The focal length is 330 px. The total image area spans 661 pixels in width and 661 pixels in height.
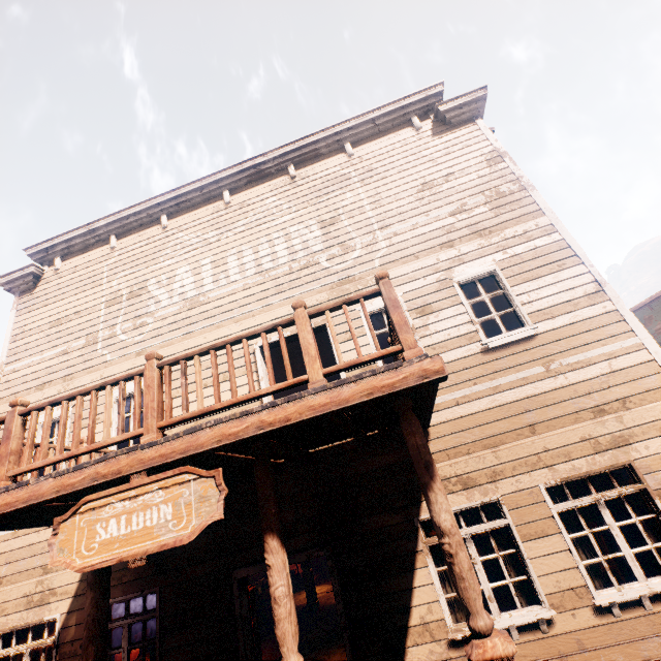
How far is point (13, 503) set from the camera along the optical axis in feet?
11.1

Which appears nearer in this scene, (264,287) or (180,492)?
(180,492)

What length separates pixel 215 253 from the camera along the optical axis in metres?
8.73

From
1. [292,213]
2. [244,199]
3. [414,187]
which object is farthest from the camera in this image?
[244,199]

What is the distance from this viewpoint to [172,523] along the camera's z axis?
296 centimetres

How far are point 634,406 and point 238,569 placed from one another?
7.00 metres

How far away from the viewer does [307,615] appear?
10.6 m

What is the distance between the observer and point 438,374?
9.66 ft

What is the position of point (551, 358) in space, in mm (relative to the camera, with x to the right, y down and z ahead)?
(3899, 502, 5844)

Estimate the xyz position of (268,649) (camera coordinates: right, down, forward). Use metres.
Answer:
(-1.64, 8.37, 8.68)

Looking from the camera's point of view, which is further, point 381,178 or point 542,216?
point 381,178

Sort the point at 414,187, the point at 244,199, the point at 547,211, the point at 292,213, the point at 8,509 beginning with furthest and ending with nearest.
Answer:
the point at 244,199
the point at 292,213
the point at 414,187
the point at 547,211
the point at 8,509

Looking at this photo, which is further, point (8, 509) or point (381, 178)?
point (381, 178)

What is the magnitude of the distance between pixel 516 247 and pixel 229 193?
7.63 meters

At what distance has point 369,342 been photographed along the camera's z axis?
6.73 meters

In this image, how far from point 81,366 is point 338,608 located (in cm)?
785

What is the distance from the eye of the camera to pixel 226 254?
8.62 meters

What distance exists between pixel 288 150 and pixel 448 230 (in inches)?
201

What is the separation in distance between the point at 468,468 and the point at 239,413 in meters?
4.14

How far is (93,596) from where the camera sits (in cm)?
338

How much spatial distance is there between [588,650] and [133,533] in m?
5.81

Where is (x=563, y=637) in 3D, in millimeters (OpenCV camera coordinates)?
(3119, 4115, 4426)

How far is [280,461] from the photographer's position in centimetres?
619
